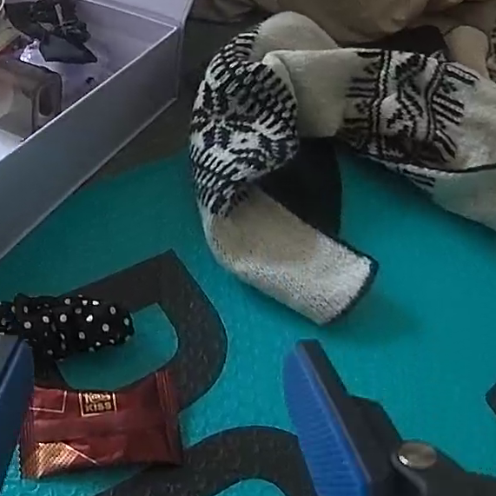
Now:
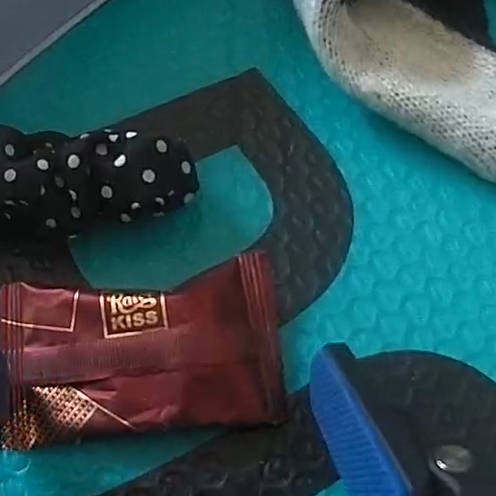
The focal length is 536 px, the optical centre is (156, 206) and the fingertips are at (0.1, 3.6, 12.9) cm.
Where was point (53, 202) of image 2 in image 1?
[50, 340]
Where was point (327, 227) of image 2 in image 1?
[210, 354]
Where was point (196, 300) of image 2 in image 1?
[132, 396]
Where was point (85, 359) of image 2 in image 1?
[70, 427]
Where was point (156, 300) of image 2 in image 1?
[110, 396]
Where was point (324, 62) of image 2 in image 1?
[213, 252]
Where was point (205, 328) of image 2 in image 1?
[137, 411]
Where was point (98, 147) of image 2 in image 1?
[76, 309]
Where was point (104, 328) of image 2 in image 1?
[81, 411]
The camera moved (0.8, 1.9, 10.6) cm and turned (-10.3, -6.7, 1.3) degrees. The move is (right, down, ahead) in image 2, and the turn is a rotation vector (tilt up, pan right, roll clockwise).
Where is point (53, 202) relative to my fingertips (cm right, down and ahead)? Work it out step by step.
In image 1: (50, 340)
Lens distortion: small
Corrected for the turn = (50, 340) rotated by (10.3, 6.7, -1.3) degrees = (118, 241)
Parallax in x = 118 - 53 = 65 px
Pixels from centre = 118 - 156 = -38 px
Depth = (focal length * move right - pixels from centre * move ahead) / parallax = (536 * 0.8 - (-38) * 10.6) / 65 = (428.8 - (-402.8)) / 65 = 831.6 / 65 = 12.8 cm
Right of the camera = (x - centre x) * depth / focal length = (53 - 156) * 12.8 / 536 = -2.5 cm
Down from the camera = (y - centre y) * depth / focal length = (202 - 206) * 12.8 / 536 = -0.1 cm
From the fingertips = (right, down, depth) - fingertips = (-2.5, -0.1, 12.8) - (0.1, 3.6, 12.9) = (-2.6, -3.7, -0.1) cm
Between the fingers? no
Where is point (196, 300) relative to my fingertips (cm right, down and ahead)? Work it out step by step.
In image 1: (132, 396)
Lens distortion: small
Corrected for the turn = (132, 396) rotated by (10.3, 6.7, -1.3) degrees = (198, 293)
Parallax in y = 293 - 300 = -7 px, too small to triangulate
Estimated depth: about 12.5 cm
Right of the camera = (x - centre x) * depth / focal length = (196 - 156) * 12.5 / 536 = 0.9 cm
Down from the camera = (y - centre y) * depth / focal length = (300 - 206) * 12.5 / 536 = 2.2 cm
From the fingertips = (right, down, depth) - fingertips = (0.9, 2.2, 12.5) - (0.1, 3.6, 12.9) = (0.8, -1.4, -0.4) cm
Between the fingers? maybe
